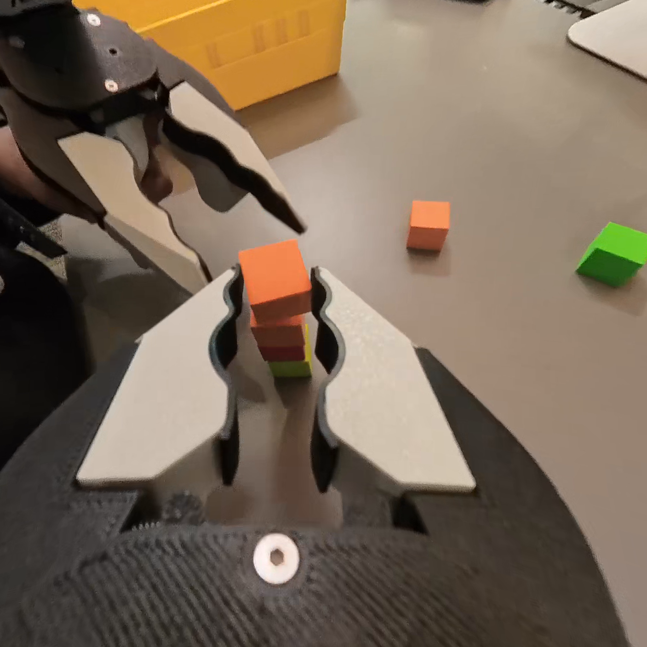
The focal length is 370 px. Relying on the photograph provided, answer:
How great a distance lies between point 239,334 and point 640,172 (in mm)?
330

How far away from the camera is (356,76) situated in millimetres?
396

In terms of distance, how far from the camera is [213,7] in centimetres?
28.2

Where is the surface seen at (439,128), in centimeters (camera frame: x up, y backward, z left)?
(18.2, -34.9, -10.5)

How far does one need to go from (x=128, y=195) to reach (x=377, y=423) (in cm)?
14.8

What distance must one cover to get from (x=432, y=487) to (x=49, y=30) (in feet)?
0.782

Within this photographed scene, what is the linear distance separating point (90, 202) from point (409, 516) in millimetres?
164

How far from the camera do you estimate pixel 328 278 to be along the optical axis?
0.123 meters

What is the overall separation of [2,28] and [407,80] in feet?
1.173

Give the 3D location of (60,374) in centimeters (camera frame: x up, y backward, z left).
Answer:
(-3.2, -22.0, 16.9)

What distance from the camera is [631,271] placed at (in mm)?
251

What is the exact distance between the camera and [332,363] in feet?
0.349

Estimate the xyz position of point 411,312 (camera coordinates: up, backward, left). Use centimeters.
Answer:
(0.9, -26.3, -5.8)

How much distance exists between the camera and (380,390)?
84 mm

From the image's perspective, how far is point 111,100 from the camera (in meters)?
0.161

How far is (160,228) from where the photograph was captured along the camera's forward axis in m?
0.158

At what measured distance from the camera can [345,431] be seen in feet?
0.243

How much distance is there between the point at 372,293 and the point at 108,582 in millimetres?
239
